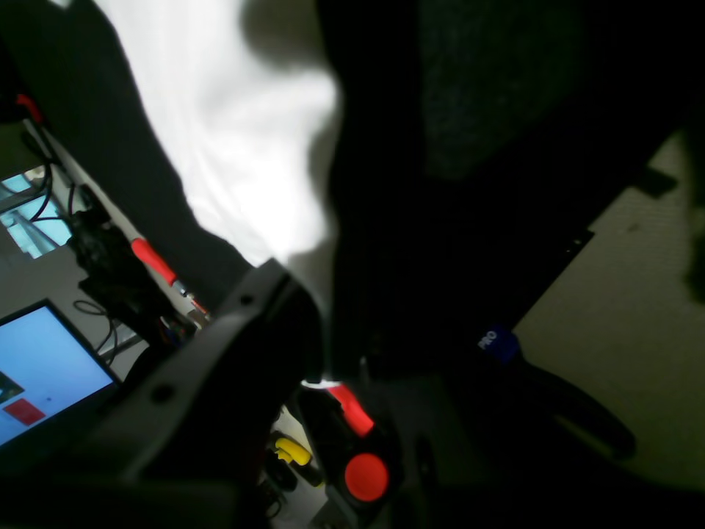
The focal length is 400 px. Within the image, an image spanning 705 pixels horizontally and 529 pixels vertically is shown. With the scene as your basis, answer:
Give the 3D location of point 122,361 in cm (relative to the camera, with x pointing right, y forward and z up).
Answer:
(-62.8, 106.4, -26.3)

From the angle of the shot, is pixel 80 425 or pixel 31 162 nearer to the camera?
pixel 31 162

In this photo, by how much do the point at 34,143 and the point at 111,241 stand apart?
259mm

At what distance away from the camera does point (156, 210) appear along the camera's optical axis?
0.34 metres

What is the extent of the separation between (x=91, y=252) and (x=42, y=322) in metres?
0.34

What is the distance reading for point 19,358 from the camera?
2.615 feet

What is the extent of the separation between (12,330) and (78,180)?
39.9 centimetres

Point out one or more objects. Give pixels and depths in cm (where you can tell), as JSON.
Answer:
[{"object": "red button", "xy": [367, 475], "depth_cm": 20.5}, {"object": "cloth", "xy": [233, 131]}]

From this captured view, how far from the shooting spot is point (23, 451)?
91.8cm

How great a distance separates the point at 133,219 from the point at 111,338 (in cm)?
76.6

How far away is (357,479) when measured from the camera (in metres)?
0.20

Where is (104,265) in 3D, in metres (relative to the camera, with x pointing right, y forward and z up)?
(-0.362, 0.571, -0.002)

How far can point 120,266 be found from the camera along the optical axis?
0.57m

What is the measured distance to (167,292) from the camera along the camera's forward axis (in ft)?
1.85

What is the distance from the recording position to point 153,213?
0.35m

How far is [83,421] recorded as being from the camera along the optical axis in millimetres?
968
